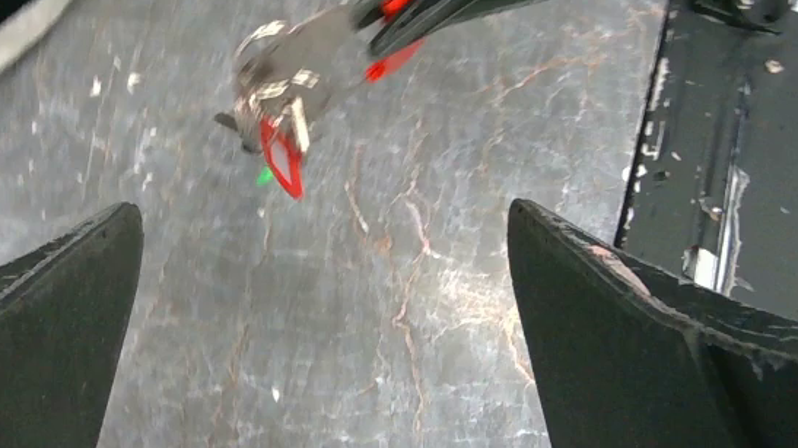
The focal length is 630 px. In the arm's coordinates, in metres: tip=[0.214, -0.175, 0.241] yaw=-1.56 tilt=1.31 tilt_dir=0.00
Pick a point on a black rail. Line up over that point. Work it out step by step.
Black rail: pixel (735, 146)
Where the gripper would land: (315, 336)
Error right in the picture ≈ 0.286 m
Error up in the picture ≈ 0.122 m
Picture right, in the arm's axes = (cos(yaw), sin(yaw)) = (cos(-1.56), sin(-1.56)) = (0.011, -1.000)
Picture up, in the arm's axes = (-sin(yaw), cos(yaw)) = (1.000, 0.011)
Move = error right * picture right + error up * picture up = 0.286 * (0.011, -1.000) + 0.122 * (1.000, 0.011) = (0.125, -0.285) m
New position = tip + move = (0.214, -0.175) + (0.125, -0.285) = (0.339, -0.460) m
Length of the move = sqrt(0.125^2 + (-0.285)^2) = 0.311 m
Lined up before the move (within 0.02 m)? 0.311 >= 0.02, so no
